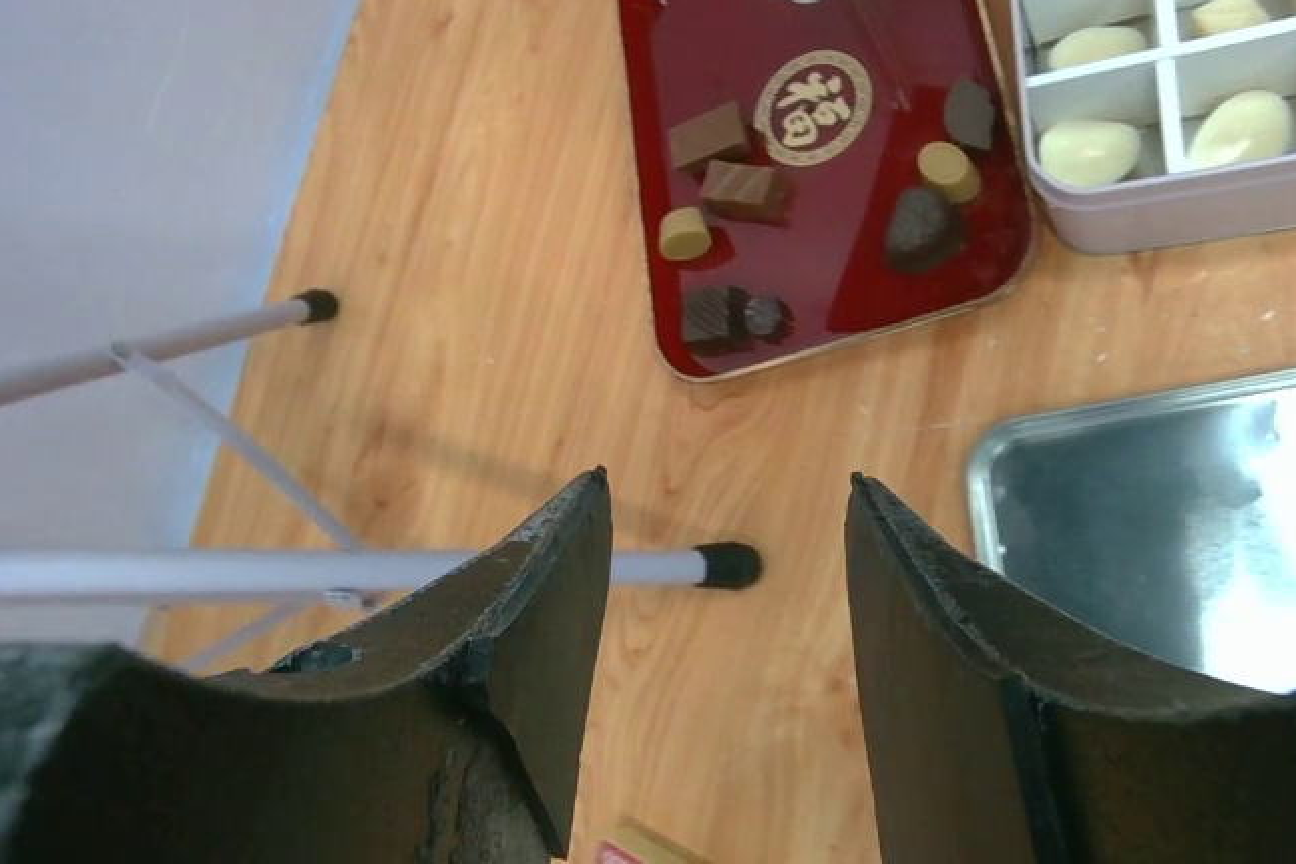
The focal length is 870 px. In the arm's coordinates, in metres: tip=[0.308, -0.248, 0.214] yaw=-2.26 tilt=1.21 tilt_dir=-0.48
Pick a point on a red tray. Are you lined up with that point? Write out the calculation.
Red tray: pixel (722, 41)
Where the gripper would land, going straight down: (988, 563)
Error right in the image ≈ -0.110 m
Error up in the image ≈ 0.253 m
Image right, in the arm's axes = (cos(yaw), sin(yaw)) = (cos(-2.26), sin(-2.26)) = (-0.636, -0.772)
Image up, in the arm's axes = (-sin(yaw), cos(yaw)) = (0.772, -0.636)
Move = error right × image right + error up × image up = -0.110 × (-0.636, -0.772) + 0.253 × (0.772, -0.636) = (0.265, -0.076) m
Target = tip + move = (0.308, -0.248) + (0.265, -0.076) = (0.573, -0.324) m
Length of the move = √(0.265² + (-0.076)²) = 0.276 m
Lined up (within 0.02 m)? 0.276 ≥ 0.02, so no
